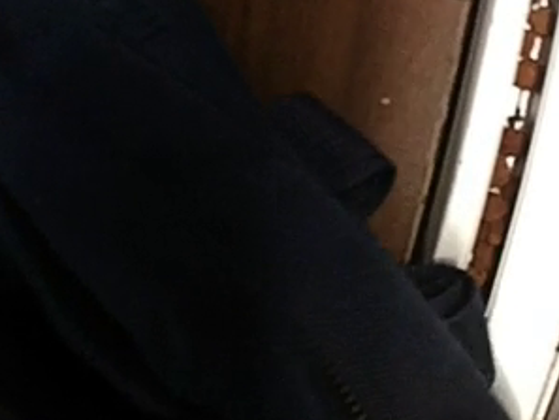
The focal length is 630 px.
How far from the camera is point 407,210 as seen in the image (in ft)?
0.520

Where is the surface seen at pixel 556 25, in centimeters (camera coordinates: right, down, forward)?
(7.0, -4.6, 14.5)

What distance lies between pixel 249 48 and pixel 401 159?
48 millimetres

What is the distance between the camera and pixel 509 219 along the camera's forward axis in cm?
15.6

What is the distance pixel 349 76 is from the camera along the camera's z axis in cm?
15.6

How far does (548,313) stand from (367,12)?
0.299 ft

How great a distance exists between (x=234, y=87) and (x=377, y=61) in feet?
0.120

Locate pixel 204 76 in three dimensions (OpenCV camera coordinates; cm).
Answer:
(-1.8, -3.2, 15.0)

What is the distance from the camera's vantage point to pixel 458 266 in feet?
0.516

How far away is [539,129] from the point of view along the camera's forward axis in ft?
0.491

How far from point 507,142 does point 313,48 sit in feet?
0.180

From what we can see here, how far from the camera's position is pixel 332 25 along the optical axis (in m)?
0.155

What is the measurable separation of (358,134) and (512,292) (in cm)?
5.7

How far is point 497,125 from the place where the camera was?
152 millimetres

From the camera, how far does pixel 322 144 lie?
6.06 inches

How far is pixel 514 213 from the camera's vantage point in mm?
154

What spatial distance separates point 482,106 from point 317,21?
0.047 m

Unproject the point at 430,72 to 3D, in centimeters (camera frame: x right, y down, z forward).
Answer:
(3.8, -3.4, 15.3)
